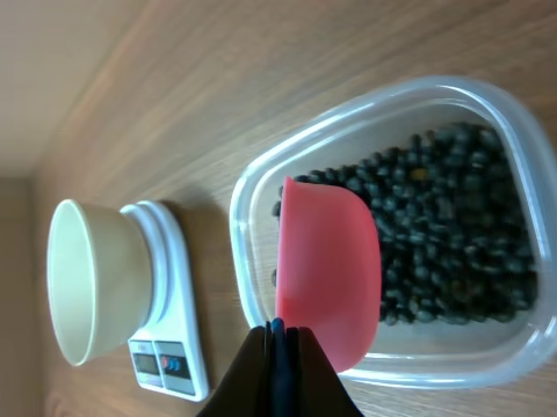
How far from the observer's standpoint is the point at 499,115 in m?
0.121

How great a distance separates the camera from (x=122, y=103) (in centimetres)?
53.7

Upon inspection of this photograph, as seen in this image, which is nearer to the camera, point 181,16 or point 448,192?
point 448,192

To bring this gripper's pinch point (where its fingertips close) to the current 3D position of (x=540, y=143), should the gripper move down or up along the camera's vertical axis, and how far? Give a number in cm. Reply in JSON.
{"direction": "up", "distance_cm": 5.5}

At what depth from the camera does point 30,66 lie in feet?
1.887

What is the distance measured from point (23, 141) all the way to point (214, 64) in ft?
2.215

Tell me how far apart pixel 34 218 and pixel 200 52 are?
823 mm

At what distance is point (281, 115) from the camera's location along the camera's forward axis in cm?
30.0

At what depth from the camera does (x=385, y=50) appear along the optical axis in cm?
23.2

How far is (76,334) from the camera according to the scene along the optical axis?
425mm

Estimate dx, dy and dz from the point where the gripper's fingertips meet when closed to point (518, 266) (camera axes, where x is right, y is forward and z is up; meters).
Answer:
(0.095, 0.053, 0.011)

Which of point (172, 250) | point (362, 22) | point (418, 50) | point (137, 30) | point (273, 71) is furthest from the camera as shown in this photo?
point (137, 30)

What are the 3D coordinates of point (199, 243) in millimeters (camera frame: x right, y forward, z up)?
(-83, 394, -37)

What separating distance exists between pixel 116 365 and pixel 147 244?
0.294 metres

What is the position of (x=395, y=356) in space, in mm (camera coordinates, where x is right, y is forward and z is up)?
(72, 229, -91)

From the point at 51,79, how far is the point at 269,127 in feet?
1.636

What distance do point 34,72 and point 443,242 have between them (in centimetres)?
66.4

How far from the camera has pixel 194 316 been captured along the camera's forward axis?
387 mm

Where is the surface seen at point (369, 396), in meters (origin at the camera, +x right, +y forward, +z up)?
(0.060, 0.244, -0.123)

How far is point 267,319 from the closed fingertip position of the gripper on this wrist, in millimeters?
125

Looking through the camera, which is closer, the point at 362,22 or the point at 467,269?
the point at 467,269

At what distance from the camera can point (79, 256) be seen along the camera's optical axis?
459mm

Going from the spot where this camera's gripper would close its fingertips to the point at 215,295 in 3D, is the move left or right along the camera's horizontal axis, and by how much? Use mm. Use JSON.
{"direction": "left", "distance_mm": 63}

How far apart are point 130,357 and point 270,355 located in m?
0.528

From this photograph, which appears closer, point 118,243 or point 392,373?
point 392,373

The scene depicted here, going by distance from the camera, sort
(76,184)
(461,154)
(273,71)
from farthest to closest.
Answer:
1. (76,184)
2. (273,71)
3. (461,154)

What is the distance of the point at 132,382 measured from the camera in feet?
1.734
